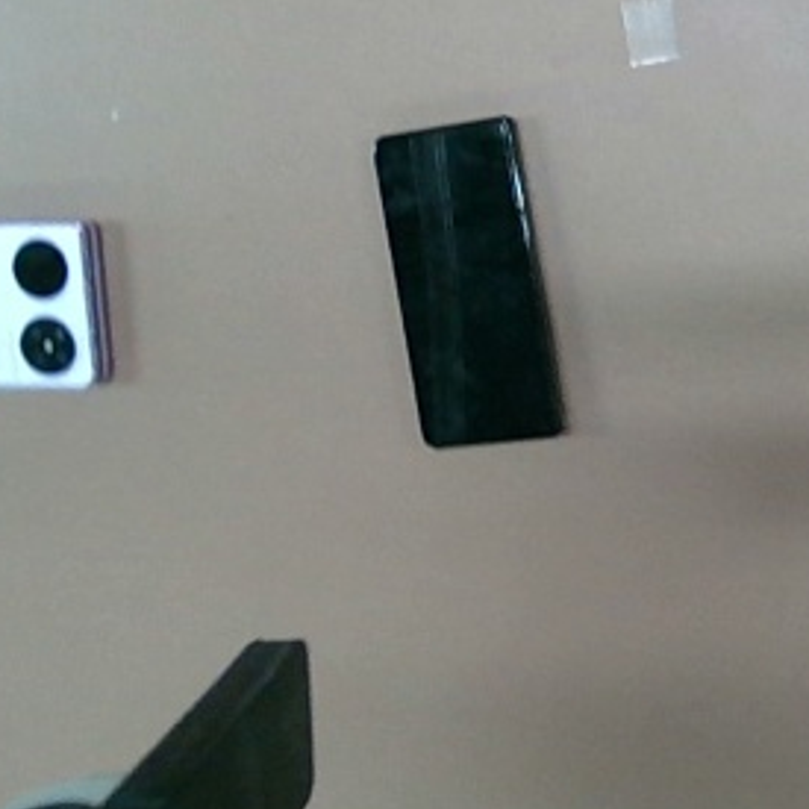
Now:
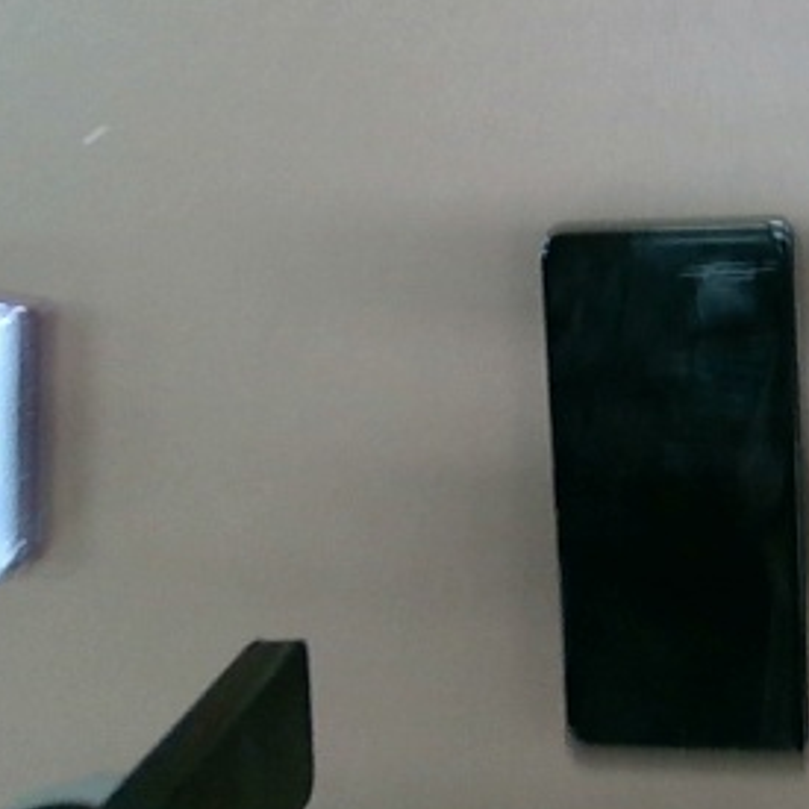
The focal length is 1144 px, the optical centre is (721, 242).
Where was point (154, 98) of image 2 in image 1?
[146, 89]
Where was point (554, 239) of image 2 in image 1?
[378, 144]
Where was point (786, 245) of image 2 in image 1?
[510, 134]
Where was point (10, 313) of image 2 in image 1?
[78, 224]
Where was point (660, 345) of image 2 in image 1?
[444, 198]
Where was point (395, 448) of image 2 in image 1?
[307, 282]
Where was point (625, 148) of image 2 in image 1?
[414, 86]
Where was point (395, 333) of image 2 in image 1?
[299, 212]
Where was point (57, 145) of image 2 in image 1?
[94, 124]
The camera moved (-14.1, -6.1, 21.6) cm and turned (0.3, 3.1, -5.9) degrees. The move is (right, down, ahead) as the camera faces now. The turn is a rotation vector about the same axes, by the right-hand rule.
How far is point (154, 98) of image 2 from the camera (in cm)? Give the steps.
Same point in image 1: (146, 89)
Lens distortion: small
Without the rotation = (146, 89) rotated by (-0.3, -3.1, 5.9) degrees = (86, 28)
Shift in y = 28 − 98 = -70 px
Pixels from centre = 28 − 242 = -214 px
Depth = (focal length × move down − pixels from centre × move ahead) / shift = (1144 × (-6.1) − (-214) × 21.6) / (-70) = (-6978.4 − (-4622.4)) / (-70) = -2356 / (-70) = 33.7 cm
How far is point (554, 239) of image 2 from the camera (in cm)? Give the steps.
Same point in image 1: (378, 144)
Lens distortion: small
Without the rotation = (378, 144) rotated by (-0.3, -3.1, 5.9) degrees = (322, 110)
Shift in x = 322 − 554 = -232 px
Pixels from centre = 322 − 721 = -399 px
Depth = (focal length × move right − pixels from centre × move ahead) / shift = (1144 × (-14.1) − (-399) × 21.6) / (-232) = (-16130.4 − (-8618.4)) / (-232) = -7512 / (-232) = 32.4 cm
